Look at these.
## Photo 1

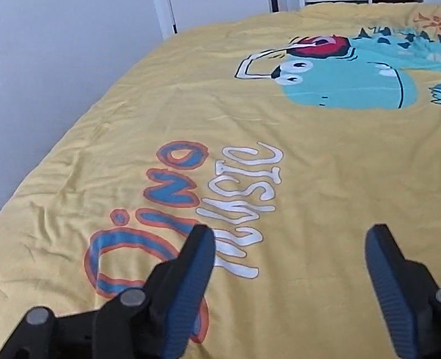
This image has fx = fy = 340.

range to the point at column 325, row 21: 112.9 cm
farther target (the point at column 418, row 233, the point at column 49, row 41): the point at column 49, row 41
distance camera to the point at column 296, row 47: 98.1 cm
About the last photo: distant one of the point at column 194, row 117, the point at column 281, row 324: the point at column 194, row 117
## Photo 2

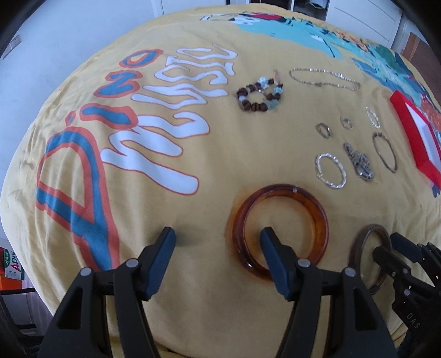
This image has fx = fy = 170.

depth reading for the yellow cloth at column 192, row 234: 11.7 cm
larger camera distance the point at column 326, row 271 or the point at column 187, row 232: the point at column 187, row 232
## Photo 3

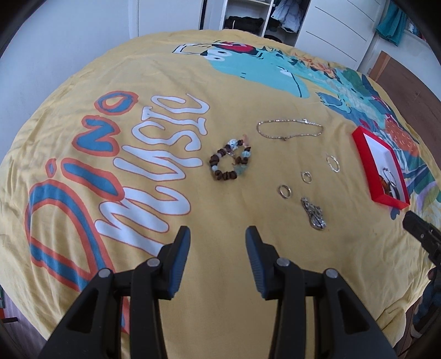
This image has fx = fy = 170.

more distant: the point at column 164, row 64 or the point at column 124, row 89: the point at column 164, row 64
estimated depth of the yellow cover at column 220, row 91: 32.4 cm
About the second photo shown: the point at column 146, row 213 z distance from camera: 12.0 cm
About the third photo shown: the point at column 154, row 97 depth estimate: 28.0 cm
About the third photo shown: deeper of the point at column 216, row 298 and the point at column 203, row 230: the point at column 203, row 230
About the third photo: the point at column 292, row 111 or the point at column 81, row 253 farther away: the point at column 292, row 111
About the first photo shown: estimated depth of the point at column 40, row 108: 156.4 cm
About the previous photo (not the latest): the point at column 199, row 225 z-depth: 11.9 cm
